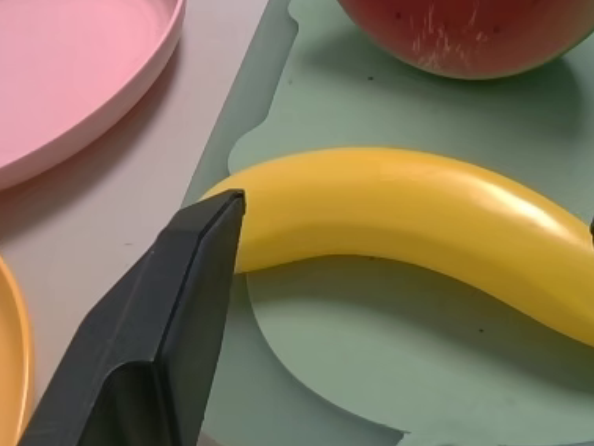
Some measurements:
Between the spot at pixel x=335, y=355 and the spot at pixel x=99, y=390, the greater distance from the camera belongs to the spot at pixel x=335, y=355.
Ranking the spot at pixel x=43, y=102 and the banana seen at x=414, y=223 by depth, the farther comes out as the spot at pixel x=43, y=102.
In this image, the depth of the spot at pixel x=481, y=96 is roughly 25.7 centimetres.
Between the spot at pixel x=131, y=258 and the spot at pixel x=549, y=0, the one that lies farther from the camera is the spot at pixel x=131, y=258.
A straight line from the spot at pixel x=184, y=170 to the banana seen at x=414, y=223 would be 12.3 centimetres long.
The camera is separated from the spot at pixel x=184, y=170 by 27.9 centimetres.
Measured in 3D, the distance from the spot at pixel x=549, y=0 to the spot at pixel x=481, y=96 is 5.1 centimetres.
